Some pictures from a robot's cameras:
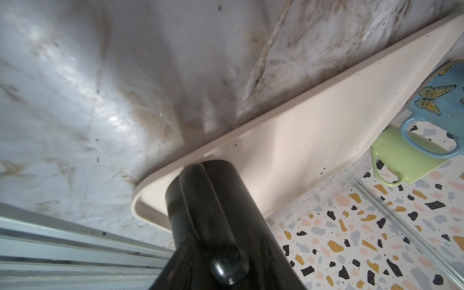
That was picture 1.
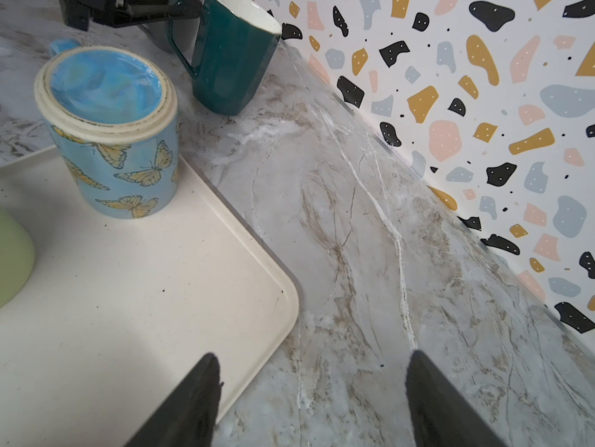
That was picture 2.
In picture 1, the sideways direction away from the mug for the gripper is left.
